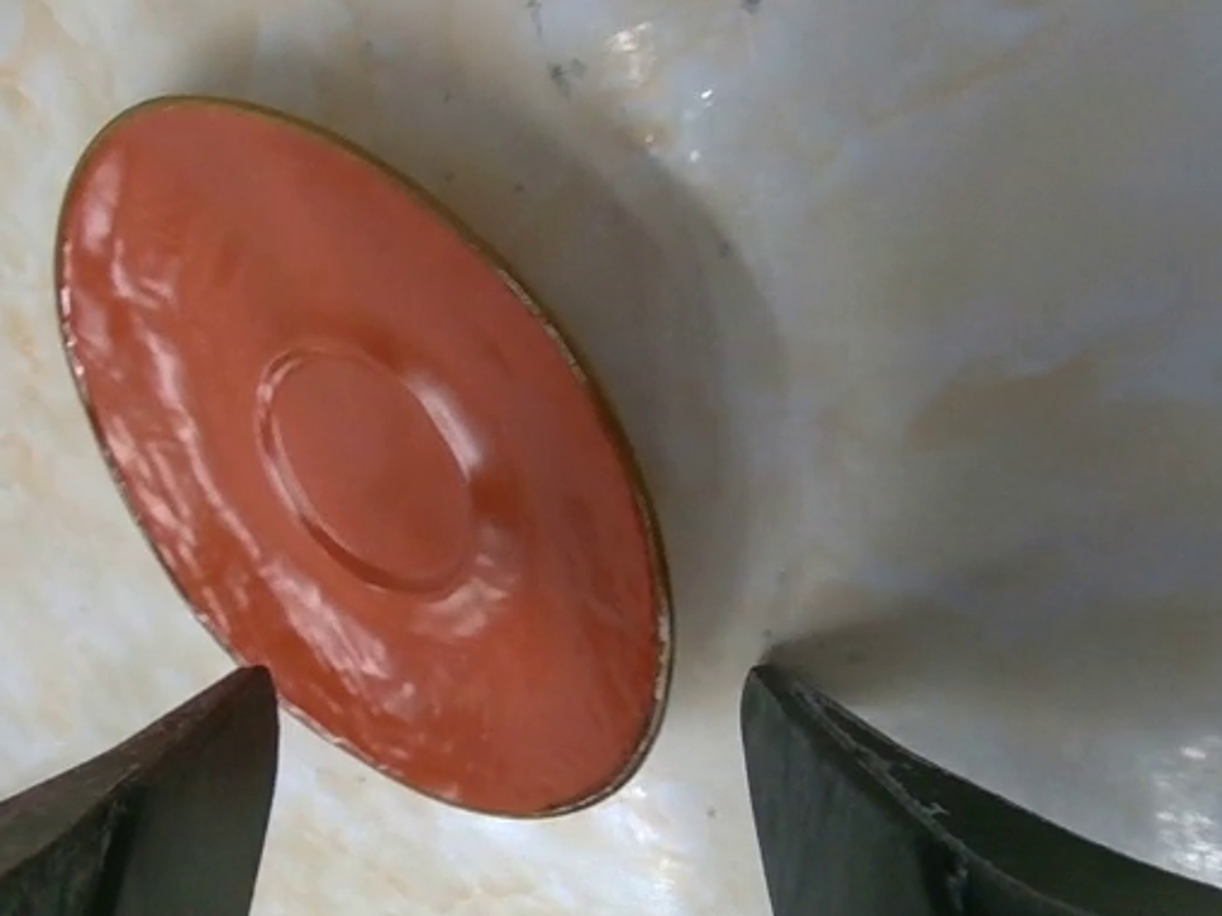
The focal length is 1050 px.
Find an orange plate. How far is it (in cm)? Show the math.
Location: (365, 449)
Endpoints: (134, 109), (594, 799)
Size in the image = √((594 - 134)² + (799 - 109)²) = 829 px
Actual size ≈ 11.6 cm
Distance = focal length × actual size / size in the image = 1050 × 11.6 / 829 = 14.7 cm
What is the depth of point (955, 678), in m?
0.130
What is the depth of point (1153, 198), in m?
0.090
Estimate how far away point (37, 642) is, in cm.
32.7
